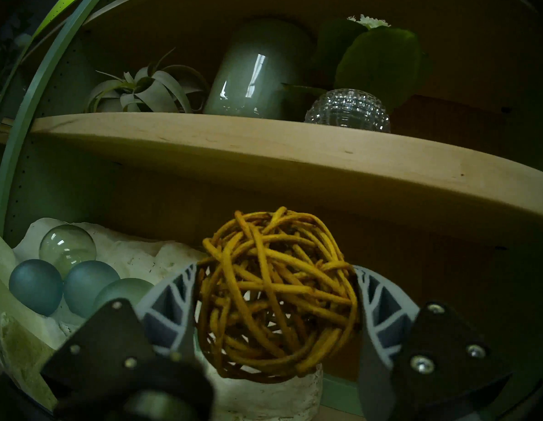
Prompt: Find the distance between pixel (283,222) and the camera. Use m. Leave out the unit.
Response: 0.109

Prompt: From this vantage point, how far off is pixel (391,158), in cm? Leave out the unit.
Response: 13.0

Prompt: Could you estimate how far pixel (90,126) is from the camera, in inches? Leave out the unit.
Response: 9.3

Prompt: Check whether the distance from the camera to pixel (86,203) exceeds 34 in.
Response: no

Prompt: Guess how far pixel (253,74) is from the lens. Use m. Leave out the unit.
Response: 0.291

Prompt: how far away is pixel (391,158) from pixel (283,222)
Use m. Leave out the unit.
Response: 0.081

